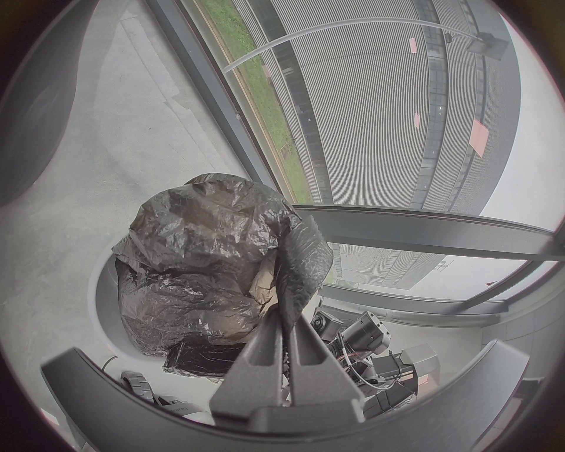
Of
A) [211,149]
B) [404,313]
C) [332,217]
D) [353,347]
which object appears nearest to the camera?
[353,347]

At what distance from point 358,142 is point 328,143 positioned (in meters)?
0.103

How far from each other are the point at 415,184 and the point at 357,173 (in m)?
0.238

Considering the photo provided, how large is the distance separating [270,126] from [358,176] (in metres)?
0.387

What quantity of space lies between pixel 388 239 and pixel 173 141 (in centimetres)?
81.9

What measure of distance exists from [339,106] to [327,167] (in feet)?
0.773

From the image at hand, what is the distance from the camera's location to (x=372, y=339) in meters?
0.163

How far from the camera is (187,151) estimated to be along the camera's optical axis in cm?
37.8

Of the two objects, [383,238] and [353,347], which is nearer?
[353,347]

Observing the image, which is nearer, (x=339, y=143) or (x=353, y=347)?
(x=353, y=347)

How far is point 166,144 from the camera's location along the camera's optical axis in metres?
0.319

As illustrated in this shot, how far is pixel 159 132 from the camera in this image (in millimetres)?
292

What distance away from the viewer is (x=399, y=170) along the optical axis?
1.473ft

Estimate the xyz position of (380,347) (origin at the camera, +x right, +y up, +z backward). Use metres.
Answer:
(0.130, -0.160, -0.147)

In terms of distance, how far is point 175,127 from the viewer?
327mm

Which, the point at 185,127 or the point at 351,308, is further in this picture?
the point at 351,308

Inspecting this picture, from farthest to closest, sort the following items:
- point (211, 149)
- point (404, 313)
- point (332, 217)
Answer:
point (404, 313)
point (332, 217)
point (211, 149)

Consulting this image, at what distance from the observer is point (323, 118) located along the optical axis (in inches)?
16.25

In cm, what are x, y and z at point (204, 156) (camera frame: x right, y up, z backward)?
(-25.3, 22.6, -43.2)

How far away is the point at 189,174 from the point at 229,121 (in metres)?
0.231

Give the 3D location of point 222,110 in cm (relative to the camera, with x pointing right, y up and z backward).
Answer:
(-19.9, 38.6, -40.6)

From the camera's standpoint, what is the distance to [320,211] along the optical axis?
0.739 meters

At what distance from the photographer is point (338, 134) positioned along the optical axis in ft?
1.448
